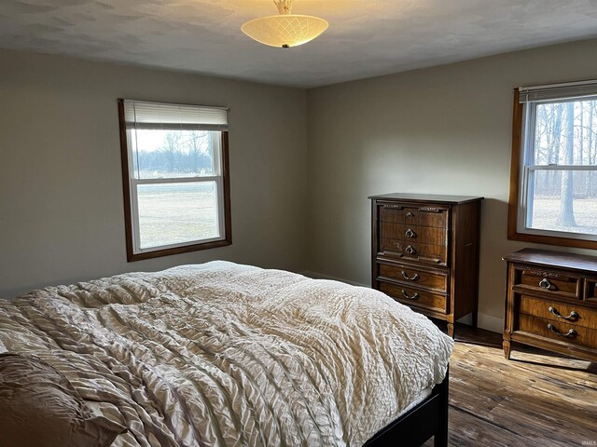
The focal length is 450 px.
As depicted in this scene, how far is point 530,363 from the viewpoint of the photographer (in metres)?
3.21

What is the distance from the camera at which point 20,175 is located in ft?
10.7

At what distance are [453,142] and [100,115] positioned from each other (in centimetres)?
297

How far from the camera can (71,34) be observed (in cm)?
281

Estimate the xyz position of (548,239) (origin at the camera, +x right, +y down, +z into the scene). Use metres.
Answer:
(1.90, 0.12, 3.43)

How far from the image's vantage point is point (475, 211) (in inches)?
146

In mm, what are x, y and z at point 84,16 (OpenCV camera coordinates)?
(-1166, -1131, 2461)

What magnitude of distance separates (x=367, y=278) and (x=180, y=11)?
3259mm

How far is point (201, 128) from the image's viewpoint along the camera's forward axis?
419 cm

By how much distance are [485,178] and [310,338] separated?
2621mm

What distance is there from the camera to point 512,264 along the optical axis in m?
3.19

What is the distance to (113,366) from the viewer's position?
1523mm

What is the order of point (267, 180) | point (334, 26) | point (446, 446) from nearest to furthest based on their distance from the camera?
1. point (446, 446)
2. point (334, 26)
3. point (267, 180)

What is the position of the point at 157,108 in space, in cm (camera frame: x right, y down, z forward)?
(-122, -99, 388)

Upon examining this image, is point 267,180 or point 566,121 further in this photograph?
point 267,180

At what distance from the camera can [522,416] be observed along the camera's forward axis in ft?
8.41

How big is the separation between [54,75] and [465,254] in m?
3.47

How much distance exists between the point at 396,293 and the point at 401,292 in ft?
0.16

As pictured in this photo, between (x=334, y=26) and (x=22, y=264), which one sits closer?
(x=334, y=26)

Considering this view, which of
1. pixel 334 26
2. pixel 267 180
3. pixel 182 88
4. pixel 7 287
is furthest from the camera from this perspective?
pixel 267 180

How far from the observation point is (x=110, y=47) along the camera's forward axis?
3.13m

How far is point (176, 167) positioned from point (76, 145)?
2.86 ft

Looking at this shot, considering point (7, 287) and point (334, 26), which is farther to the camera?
point (7, 287)
